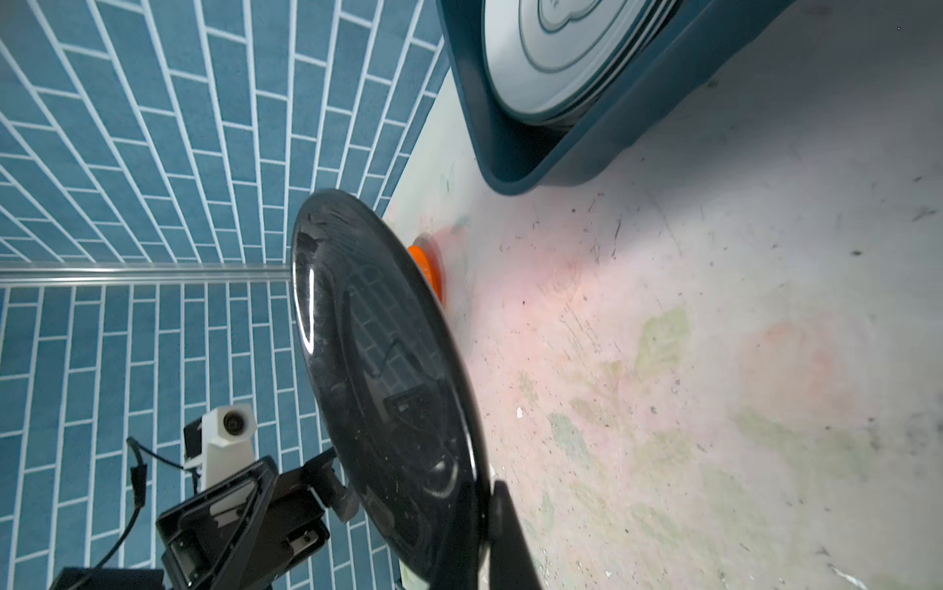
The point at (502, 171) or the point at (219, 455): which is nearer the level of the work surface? the point at (502, 171)
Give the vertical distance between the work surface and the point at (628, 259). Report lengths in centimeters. 0.0 cm
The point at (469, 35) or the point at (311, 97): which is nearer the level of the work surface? the point at (469, 35)
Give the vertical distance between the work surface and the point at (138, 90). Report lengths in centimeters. 32.3 cm
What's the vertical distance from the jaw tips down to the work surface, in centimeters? 16.5 cm
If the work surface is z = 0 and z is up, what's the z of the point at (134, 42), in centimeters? 31.0 cm
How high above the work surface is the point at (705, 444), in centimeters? 0.0 cm
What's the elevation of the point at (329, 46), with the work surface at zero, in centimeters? 13.2 cm
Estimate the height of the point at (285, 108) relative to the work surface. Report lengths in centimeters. 17.5 cm
